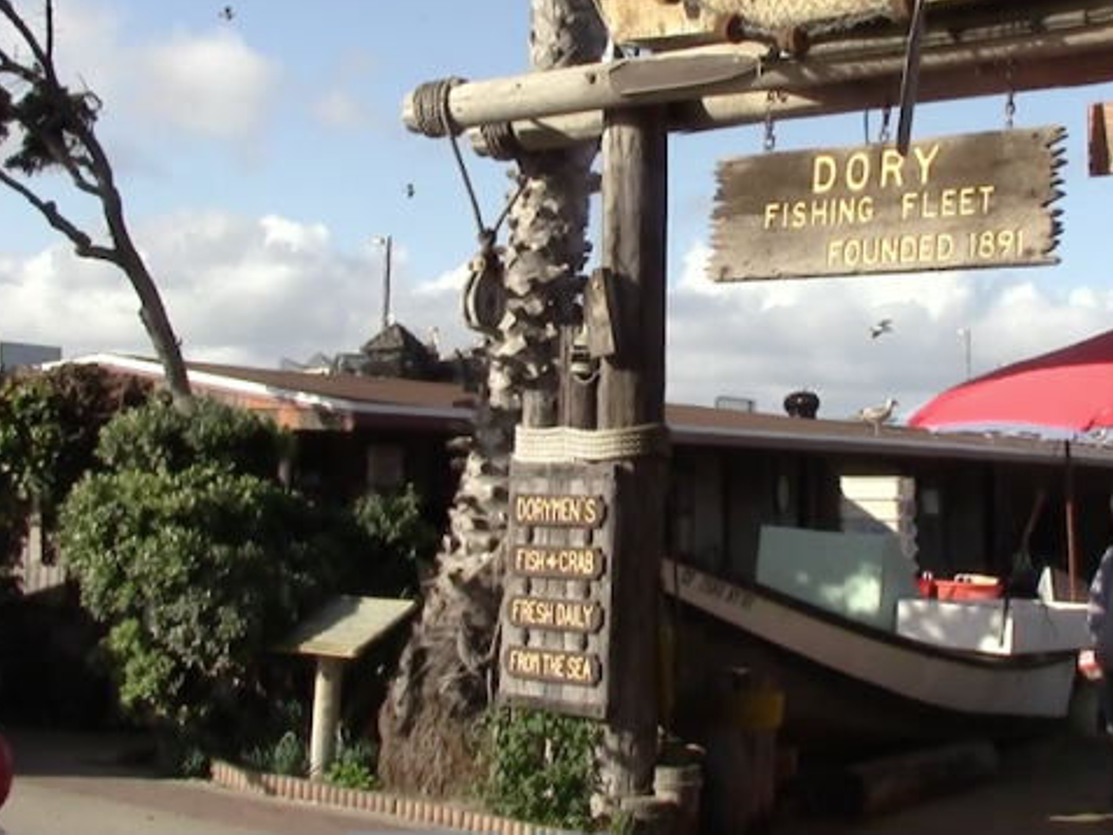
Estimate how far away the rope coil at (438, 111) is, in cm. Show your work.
Endpoints: (438, 78), (438, 137)
True size ≈ 27.3 cm
Size in pixels = 137 - 78 = 59 px
Focal length ≈ 1700 px
Distance from the camera = focal length * true size / size in pixels = 1700 * 27.3 / 59 = 786.6 cm
